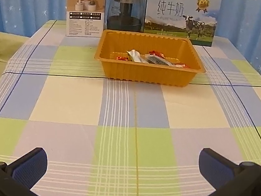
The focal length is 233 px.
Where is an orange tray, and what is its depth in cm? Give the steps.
Location: (147, 76)
Endpoints: (95, 51), (202, 64)
Span in the image = sqrt((202 - 95)**2 + (64 - 51)**2) = 108 px
Real span ~ 27.0 cm
Distance from the camera = focal length * real span / span in the image = 233 * 27.0 / 108 = 58.2 cm
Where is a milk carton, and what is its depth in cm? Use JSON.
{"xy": [179, 13], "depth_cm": 76.6}
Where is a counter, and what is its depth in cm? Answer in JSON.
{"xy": [136, 108], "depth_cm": 51.4}
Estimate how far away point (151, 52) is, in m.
0.692
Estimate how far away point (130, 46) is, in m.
0.709
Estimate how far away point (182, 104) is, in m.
0.540
